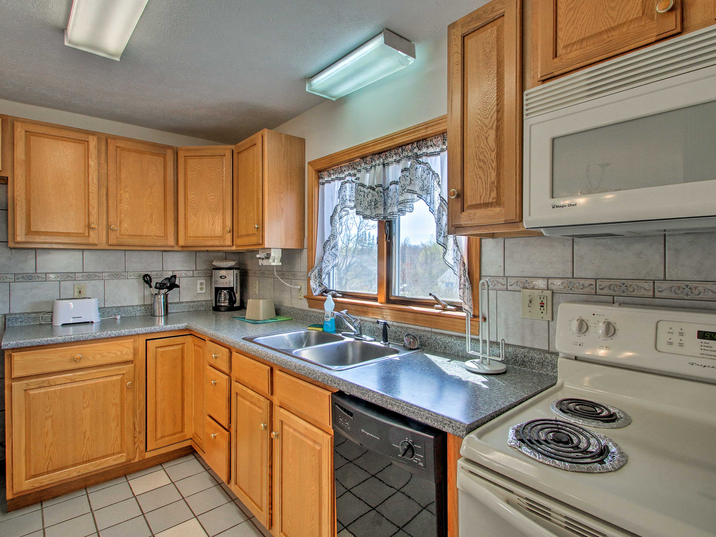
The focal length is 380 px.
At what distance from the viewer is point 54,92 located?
226 centimetres

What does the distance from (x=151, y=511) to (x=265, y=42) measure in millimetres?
2473

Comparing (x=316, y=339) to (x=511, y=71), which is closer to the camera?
(x=511, y=71)

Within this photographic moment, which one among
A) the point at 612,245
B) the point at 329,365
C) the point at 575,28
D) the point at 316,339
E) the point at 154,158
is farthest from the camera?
the point at 154,158

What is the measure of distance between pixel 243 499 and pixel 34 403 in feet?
4.15

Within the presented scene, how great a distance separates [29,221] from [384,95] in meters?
2.27

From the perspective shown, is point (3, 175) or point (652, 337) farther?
point (3, 175)

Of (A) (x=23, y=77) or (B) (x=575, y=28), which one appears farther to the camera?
(A) (x=23, y=77)

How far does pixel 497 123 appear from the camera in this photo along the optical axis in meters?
1.27

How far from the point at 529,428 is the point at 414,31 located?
1679 mm

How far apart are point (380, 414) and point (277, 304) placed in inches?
72.4

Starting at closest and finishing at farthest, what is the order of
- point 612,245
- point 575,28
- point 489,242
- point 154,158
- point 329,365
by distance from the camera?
point 575,28 → point 612,245 → point 489,242 → point 329,365 → point 154,158

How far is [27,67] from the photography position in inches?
76.8

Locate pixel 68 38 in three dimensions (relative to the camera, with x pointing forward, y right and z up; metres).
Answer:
(1.64, -1.29, 1.03)

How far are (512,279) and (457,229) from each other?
0.34 m

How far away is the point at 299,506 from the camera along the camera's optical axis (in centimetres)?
154

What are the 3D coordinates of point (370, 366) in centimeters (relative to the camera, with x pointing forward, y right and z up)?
(153, 5, -40)

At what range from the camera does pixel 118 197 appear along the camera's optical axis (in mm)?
2580

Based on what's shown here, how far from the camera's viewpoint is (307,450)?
1.49 m

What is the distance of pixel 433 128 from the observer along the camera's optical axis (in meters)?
1.82

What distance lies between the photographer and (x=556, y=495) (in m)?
0.76

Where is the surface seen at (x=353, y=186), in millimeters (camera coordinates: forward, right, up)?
(2304, -32, 500)

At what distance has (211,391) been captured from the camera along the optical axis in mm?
2268
